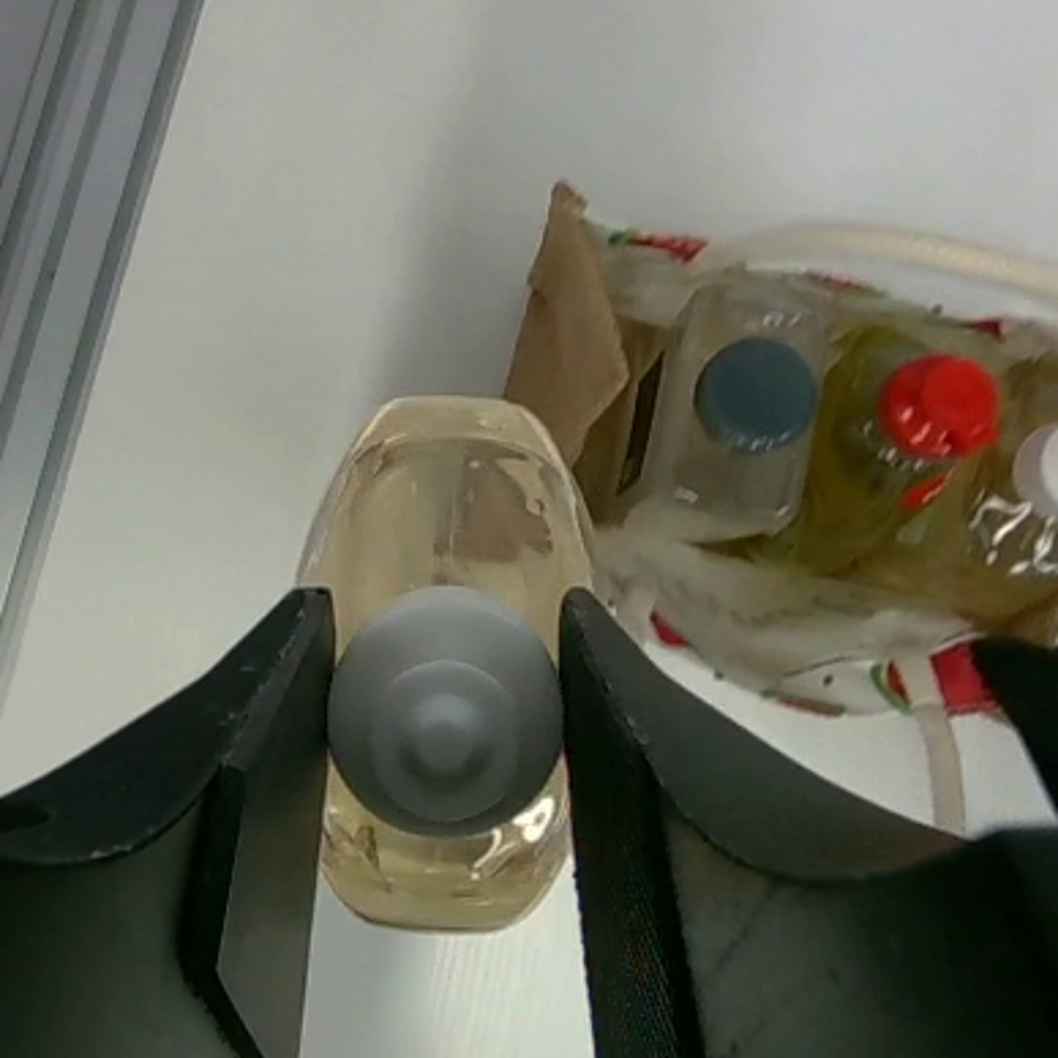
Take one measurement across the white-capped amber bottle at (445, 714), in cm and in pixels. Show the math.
Real size ≈ 8.7 cm
Endpoints: (445, 399), (445, 928)
Apparent size = 928 - 399 = 529 px
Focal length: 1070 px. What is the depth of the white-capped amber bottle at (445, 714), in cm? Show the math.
Depth = focal length · real size / apparent size = 1070 · 8.7 / 529 = 17.6 cm
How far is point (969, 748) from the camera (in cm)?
47.9
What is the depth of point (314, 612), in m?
0.133
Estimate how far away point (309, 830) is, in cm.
11.9
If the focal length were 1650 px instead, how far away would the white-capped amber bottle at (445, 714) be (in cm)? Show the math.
Depth = focal length · real size / apparent size = 1650 · 8.7 / 529 = 27.1 cm
